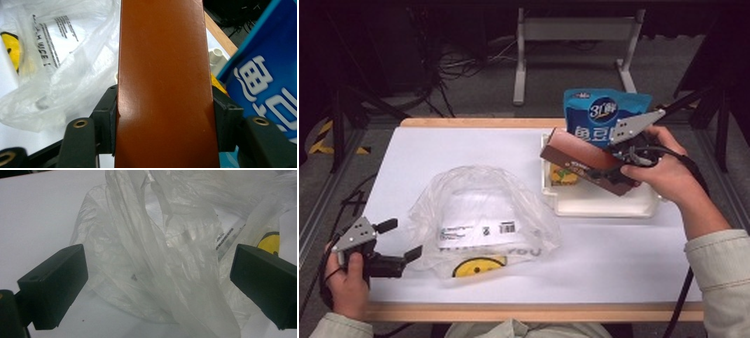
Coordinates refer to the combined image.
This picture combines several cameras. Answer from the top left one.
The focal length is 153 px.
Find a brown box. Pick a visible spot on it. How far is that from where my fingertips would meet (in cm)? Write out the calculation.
Where the fingertips would meet: pixel (160, 92), depth: about 11.2 cm
Brown box: pixel (163, 70), depth: about 8.0 cm
Forward = object depth - fingertip depth = 8.0 - 11.2 = -3.2 cm
Right of the fingertips: about -0.1 cm
Down from the fingertips: about -1.4 cm
Total distance = sqrt(forward^2 + right^2 + down^2) = sqrt((-3.2)^2 + (-0.1)^2 + (-1.4)^2) = 3.5 cm
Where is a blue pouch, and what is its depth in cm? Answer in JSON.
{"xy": [266, 80], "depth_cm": 14.6}
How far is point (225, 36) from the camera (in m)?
0.441
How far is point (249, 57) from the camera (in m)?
0.163
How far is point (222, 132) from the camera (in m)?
0.072
